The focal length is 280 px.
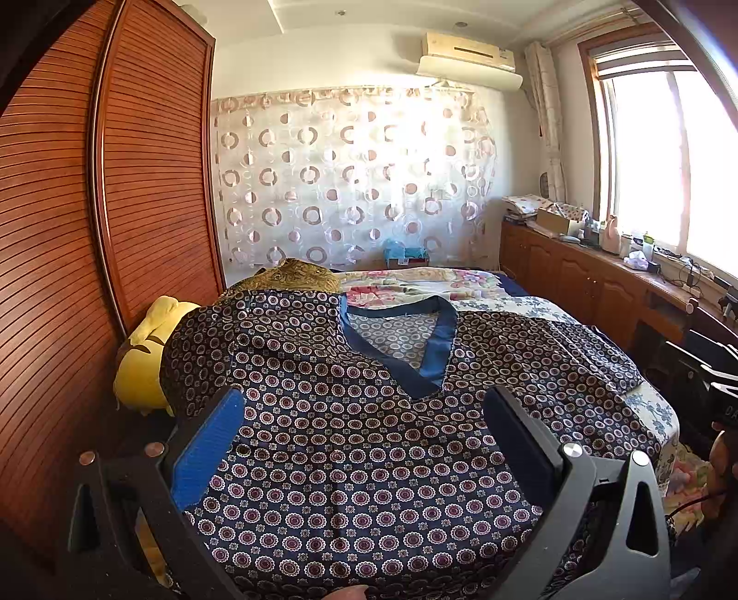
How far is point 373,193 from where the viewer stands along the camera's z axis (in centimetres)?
206.0

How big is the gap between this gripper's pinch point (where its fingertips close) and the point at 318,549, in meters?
0.159

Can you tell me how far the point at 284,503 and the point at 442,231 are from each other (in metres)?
2.246

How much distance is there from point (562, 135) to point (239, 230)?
278.2cm

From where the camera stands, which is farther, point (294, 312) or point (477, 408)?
point (294, 312)

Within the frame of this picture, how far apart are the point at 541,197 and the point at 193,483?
275.1cm

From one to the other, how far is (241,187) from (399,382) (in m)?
2.188

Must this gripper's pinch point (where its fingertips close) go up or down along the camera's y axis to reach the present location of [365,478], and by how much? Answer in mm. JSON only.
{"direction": "down", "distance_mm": 119}

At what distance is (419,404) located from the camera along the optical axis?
12.36 inches

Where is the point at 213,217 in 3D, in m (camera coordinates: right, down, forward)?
(-0.723, -0.454, 1.208)

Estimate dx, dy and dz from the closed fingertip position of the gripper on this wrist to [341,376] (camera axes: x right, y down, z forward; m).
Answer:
(-0.024, 0.043, 0.202)

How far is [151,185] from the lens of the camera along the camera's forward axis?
0.705 metres

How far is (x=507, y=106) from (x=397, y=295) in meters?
2.051

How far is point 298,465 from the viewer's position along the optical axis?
238 millimetres

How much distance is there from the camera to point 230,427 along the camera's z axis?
0.096m

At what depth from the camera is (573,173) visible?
62.45 inches

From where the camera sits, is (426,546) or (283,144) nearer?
(426,546)

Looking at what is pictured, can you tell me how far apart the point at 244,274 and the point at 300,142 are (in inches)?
46.31

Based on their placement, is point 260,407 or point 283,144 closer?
point 260,407

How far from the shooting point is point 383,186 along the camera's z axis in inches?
80.33

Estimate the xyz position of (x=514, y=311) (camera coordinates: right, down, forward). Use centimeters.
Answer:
(30.8, 0.2, 52.2)

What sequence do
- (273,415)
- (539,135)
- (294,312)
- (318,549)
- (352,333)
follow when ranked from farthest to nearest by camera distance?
1. (539,135)
2. (352,333)
3. (294,312)
4. (273,415)
5. (318,549)

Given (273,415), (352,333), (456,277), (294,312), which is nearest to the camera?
(273,415)

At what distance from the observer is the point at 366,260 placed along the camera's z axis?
7.433ft

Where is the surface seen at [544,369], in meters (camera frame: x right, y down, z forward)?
(0.265, 0.086, 0.349)

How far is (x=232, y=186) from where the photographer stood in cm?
196.2

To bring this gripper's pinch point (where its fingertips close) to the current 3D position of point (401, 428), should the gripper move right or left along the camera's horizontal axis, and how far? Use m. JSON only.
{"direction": "right", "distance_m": 0.042}
